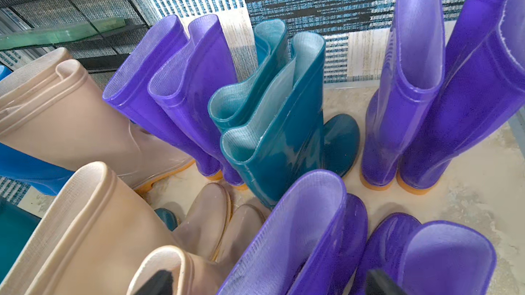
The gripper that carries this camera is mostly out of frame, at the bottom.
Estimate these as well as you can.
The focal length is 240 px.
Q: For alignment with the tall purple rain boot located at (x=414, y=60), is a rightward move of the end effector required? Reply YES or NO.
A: YES
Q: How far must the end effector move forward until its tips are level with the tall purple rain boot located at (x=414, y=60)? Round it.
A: 18 cm
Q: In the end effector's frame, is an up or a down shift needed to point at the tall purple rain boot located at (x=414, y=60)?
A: Up
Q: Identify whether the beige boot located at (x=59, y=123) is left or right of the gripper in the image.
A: Left
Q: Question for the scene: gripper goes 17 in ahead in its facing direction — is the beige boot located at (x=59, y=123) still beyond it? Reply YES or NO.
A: NO
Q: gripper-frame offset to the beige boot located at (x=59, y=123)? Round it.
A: 32 cm to the left; 5 cm down; 28 cm forward
